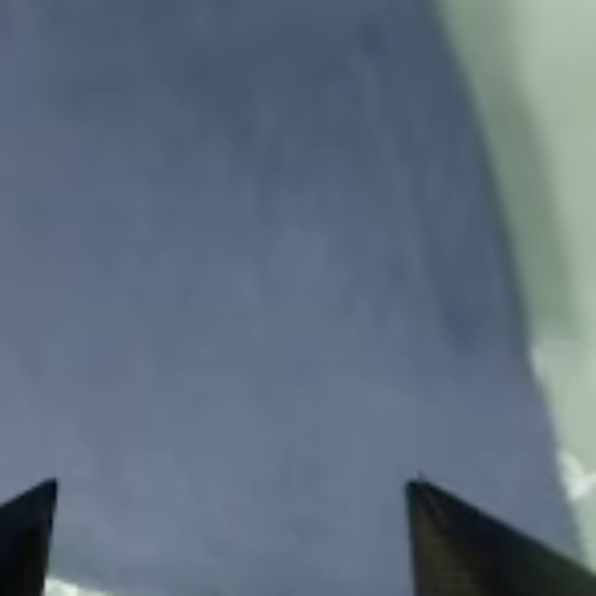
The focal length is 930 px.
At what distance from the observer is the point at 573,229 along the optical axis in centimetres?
17.8

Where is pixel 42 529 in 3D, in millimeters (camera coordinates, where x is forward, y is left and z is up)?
(177, 50, -45)

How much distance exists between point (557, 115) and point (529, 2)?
0.020m

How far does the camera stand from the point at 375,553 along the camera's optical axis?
0.786 ft

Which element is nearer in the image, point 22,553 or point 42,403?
point 22,553

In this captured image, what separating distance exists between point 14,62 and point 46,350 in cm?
8.9

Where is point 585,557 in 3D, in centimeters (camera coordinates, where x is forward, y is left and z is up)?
(20.5, -6.2, -5.6)

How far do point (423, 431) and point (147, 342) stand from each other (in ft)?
0.276

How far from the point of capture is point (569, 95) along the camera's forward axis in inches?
6.68

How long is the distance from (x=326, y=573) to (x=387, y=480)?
42mm

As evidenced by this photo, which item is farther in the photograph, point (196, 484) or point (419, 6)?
point (196, 484)

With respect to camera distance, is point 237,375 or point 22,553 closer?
point 22,553

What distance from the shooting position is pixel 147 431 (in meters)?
0.273

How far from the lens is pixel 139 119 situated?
228 millimetres

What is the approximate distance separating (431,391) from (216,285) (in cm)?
6.1

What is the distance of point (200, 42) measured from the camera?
0.209 m

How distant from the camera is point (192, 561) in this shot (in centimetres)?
28.5

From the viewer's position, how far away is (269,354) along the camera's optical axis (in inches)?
9.20

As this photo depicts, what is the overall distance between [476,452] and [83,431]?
0.135 metres

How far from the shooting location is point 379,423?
222mm

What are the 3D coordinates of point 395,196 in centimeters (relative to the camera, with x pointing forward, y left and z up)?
(19.6, -2.0, 2.1)
